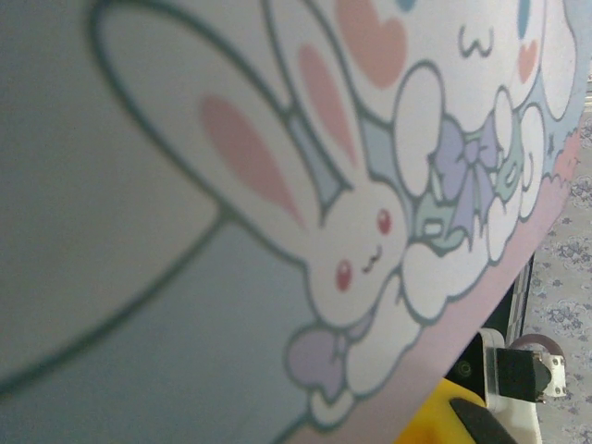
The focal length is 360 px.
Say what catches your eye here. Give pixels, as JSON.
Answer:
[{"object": "pale blue cartoon tin", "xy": [231, 231]}]

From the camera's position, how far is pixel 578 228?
639 mm

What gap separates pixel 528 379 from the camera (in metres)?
0.170

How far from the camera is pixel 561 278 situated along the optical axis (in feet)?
2.068

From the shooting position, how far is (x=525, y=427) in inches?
6.81

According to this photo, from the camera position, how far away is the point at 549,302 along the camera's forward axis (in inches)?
24.73

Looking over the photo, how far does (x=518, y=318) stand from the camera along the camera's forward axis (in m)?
0.506

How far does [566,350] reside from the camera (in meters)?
0.596

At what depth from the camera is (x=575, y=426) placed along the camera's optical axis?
1.844 ft

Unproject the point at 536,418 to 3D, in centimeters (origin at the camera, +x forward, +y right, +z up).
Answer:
(17.6, 11.5, -9.6)
